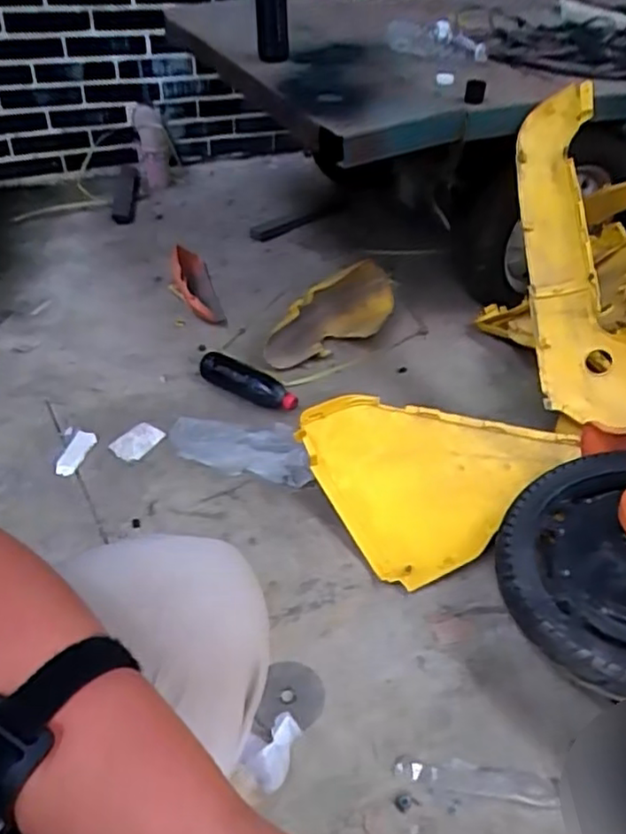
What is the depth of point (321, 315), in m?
1.388
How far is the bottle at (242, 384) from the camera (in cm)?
129.1
